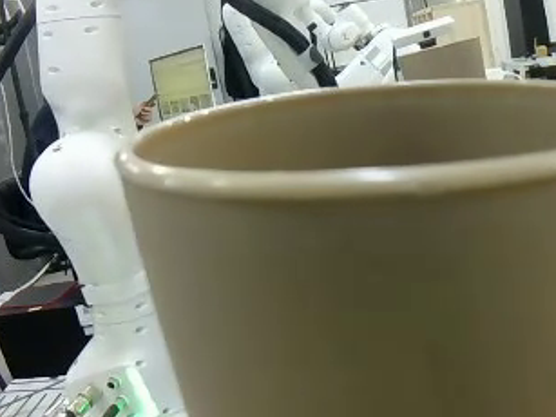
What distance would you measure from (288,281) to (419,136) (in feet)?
0.208

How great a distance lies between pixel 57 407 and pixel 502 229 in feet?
3.303

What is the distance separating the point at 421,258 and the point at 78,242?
0.765 m

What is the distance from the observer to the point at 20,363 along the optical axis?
2317 millimetres

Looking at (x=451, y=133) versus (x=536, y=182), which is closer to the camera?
(x=536, y=182)

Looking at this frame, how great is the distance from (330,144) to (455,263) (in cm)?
6.3

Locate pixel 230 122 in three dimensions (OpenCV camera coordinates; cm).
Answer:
(-0.8, -1.5, 11.0)

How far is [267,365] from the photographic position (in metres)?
0.069

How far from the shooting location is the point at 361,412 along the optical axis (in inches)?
2.64

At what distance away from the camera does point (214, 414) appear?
79 mm

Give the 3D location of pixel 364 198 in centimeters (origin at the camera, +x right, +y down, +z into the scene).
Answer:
(0.8, -0.1, 5.8)

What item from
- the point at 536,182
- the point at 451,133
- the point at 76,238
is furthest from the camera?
the point at 76,238

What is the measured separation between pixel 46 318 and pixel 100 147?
1.700 meters

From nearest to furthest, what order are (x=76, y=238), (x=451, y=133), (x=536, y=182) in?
(x=536, y=182) → (x=451, y=133) → (x=76, y=238)

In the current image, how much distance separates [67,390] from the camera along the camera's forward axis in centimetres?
87.1

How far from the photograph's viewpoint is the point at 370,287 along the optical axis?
61 mm

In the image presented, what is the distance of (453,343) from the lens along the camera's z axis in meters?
0.062

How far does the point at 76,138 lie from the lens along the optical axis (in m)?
0.750

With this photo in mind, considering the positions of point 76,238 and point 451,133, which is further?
point 76,238

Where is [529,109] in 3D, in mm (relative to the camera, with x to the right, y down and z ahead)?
(43, -17, 103)

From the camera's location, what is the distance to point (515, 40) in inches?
208.09

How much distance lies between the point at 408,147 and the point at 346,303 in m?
0.062

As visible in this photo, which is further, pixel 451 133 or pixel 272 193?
pixel 451 133
